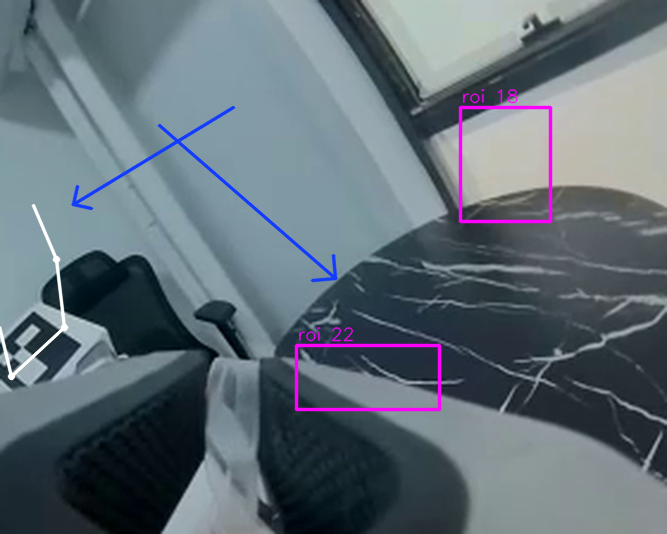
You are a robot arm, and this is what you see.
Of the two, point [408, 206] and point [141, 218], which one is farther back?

point [141, 218]

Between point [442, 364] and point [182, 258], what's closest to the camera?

point [442, 364]

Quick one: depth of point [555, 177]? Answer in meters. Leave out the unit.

1.047

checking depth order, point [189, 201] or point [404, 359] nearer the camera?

point [404, 359]

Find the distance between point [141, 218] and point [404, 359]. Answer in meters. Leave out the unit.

0.982

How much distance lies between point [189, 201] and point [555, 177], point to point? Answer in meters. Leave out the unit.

1.259

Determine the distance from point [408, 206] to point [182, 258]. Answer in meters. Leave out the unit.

0.763

